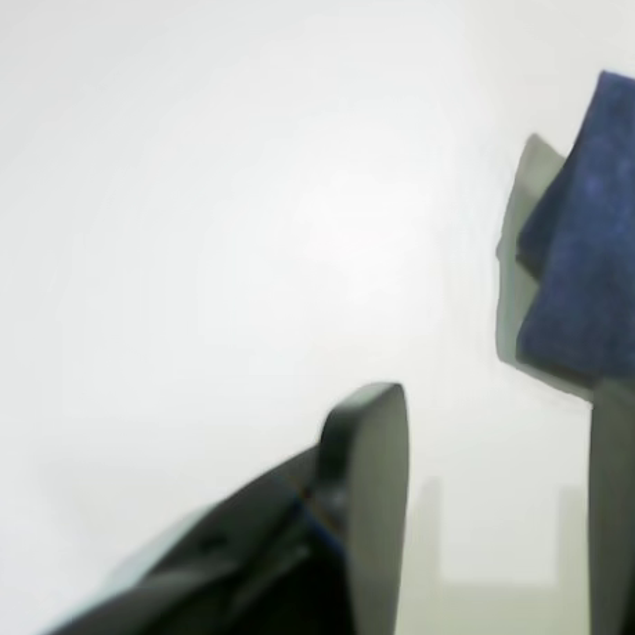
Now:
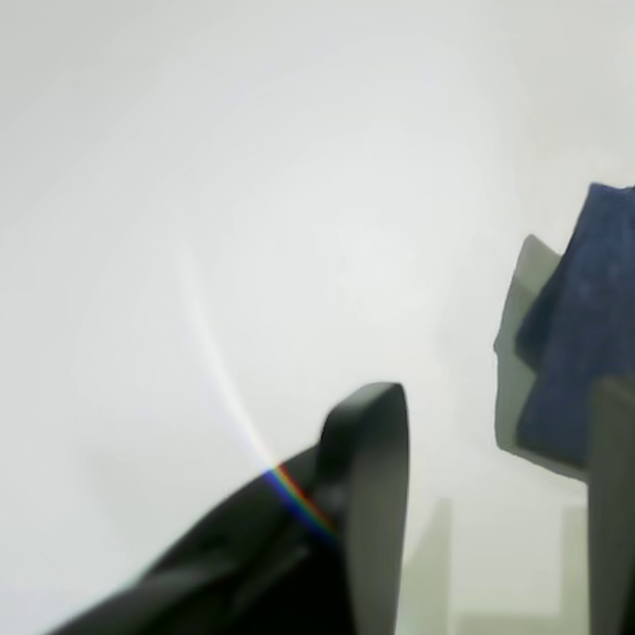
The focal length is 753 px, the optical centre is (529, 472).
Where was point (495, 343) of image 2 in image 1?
[497, 249]
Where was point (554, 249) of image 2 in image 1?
[559, 150]
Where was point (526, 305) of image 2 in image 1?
[528, 208]
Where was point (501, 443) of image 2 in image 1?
[502, 354]
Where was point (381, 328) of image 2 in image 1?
[374, 226]
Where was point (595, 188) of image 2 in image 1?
[605, 77]
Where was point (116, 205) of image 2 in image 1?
[83, 73]
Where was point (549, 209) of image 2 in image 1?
[557, 107]
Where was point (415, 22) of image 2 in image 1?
out of view
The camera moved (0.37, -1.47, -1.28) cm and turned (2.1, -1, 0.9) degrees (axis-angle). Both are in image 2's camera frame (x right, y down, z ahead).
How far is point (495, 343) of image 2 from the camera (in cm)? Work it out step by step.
Same point in image 1: (497, 249)
Lens distortion: small
Corrected for the turn = (497, 249) rotated by (-2.1, 1, -0.9) degrees = (507, 279)
Disparity in y = 279 - 343 = -64 px
Pixels from centre = 279 - 472 = -193 px
Depth = (focal length × move down - pixels from centre × move ahead) / disparity = (753 × (-1.47) - (-193) × (-1.28)) / (-64) = (-1106.91 - 247.04) / (-64) = -1353.95 / (-64) = 21.2 cm
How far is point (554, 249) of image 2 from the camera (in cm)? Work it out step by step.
Same point in image 1: (559, 150)
Lens distortion: small
Corrected for the turn = (559, 150) rotated by (-2.1, 1, -0.9) degrees = (567, 181)
Disparity in y = 181 - 249 = -68 px
Pixels from centre = 181 - 472 = -291 px
Depth = (focal length × move down - pixels from centre × move ahead) / disparity = (753 × (-1.47) - (-291) × (-1.28)) / (-68) = (-1106.91 - 372.48) / (-68) = -1479.39 / (-68) = 21.8 cm
